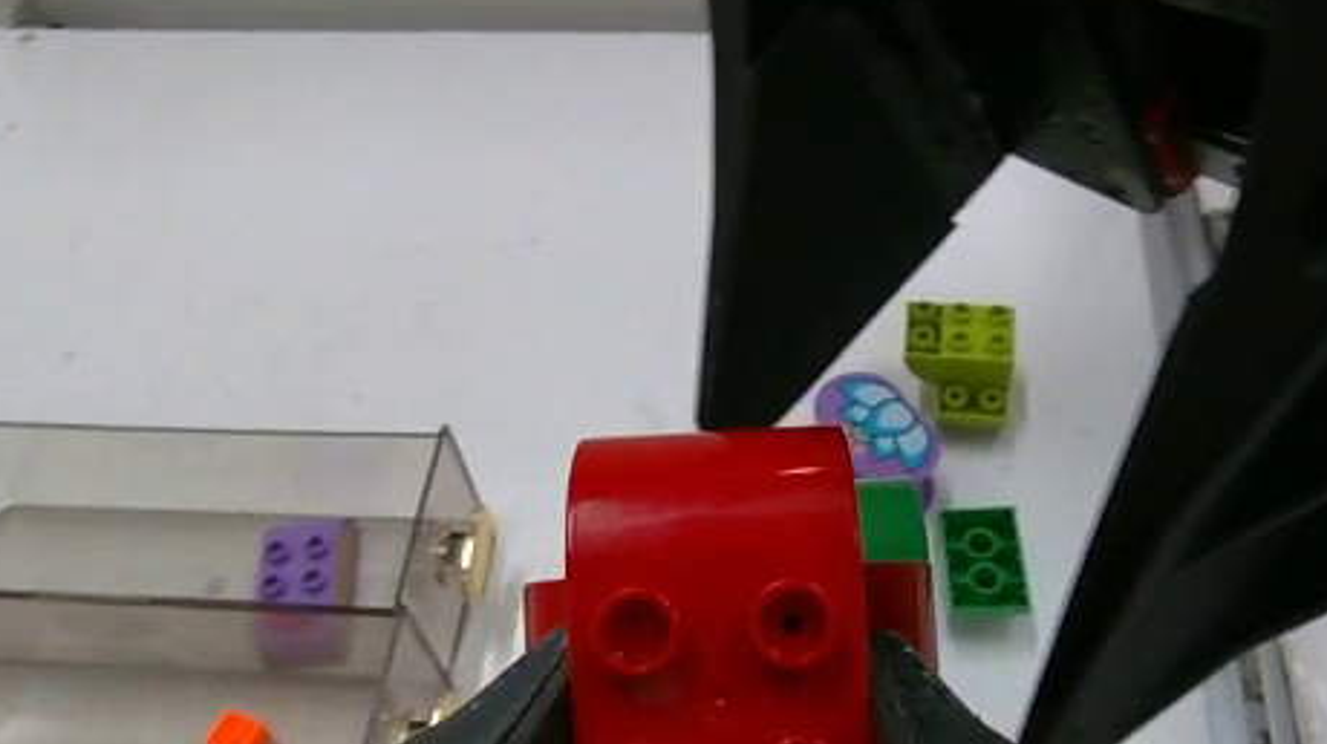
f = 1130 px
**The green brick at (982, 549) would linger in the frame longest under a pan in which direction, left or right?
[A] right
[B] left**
[A]

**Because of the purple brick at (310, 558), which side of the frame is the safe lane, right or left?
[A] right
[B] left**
[A]

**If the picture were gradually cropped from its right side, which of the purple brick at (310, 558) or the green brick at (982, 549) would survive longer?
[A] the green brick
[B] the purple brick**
[B]

